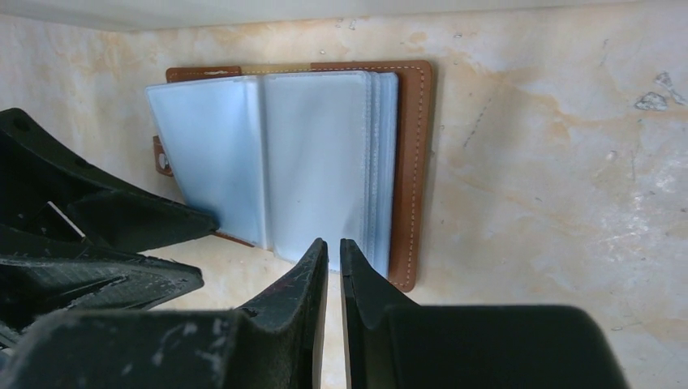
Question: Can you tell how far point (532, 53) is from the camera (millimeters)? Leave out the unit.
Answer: 125

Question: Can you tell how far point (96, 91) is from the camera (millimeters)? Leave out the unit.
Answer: 260

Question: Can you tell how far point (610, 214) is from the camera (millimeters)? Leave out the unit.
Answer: 125

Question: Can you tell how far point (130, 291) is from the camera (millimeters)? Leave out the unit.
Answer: 176

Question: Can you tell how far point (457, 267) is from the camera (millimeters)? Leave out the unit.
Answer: 158

